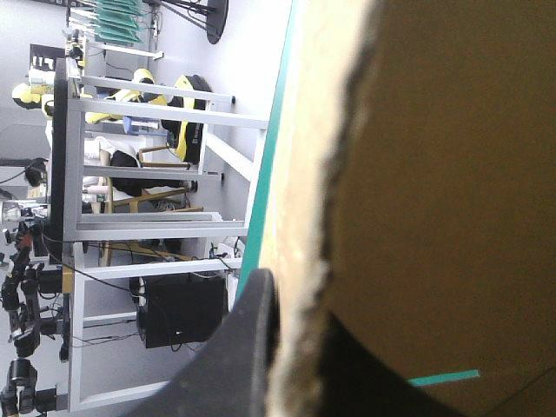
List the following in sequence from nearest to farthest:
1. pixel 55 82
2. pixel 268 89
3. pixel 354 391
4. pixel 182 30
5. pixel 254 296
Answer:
1. pixel 354 391
2. pixel 254 296
3. pixel 55 82
4. pixel 268 89
5. pixel 182 30

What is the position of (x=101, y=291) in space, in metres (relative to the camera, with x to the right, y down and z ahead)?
(-1.041, 0.628, 2.600)

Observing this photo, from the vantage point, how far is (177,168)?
11.933 feet

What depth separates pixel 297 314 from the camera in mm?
90

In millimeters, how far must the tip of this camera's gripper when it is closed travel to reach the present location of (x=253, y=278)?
16

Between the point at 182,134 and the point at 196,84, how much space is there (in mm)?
427

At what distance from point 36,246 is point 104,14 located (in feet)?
7.419

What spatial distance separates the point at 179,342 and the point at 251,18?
198.4 centimetres

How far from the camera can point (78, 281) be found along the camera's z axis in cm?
187.6

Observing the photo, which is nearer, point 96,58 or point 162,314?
point 162,314

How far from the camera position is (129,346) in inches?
97.93

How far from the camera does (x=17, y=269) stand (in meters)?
1.789

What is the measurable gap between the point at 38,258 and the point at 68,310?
1.038 feet

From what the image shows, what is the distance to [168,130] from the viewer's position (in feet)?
12.077

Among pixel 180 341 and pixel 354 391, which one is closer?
pixel 354 391

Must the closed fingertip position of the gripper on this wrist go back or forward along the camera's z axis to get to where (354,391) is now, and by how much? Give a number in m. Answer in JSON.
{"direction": "back", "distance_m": 0.056}

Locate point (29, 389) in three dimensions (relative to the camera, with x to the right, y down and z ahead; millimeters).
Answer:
(-1085, 900, 1924)

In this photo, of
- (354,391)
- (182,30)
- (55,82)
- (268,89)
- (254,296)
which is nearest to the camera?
(354,391)

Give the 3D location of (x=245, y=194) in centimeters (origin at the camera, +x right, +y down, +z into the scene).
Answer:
(-18.2, 4.4, 267.0)

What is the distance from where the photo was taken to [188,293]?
2.226m

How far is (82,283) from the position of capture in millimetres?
1884

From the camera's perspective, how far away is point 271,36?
2472 millimetres

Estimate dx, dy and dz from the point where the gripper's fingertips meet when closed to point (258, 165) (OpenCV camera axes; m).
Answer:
(-0.086, -0.145, 2.129)

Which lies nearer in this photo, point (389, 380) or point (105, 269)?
point (389, 380)

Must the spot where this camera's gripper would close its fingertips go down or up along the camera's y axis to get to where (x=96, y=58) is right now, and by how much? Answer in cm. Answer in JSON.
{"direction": "up", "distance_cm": 158.2}

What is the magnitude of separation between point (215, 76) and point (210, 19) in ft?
1.682

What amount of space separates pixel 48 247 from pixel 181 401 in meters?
1.952
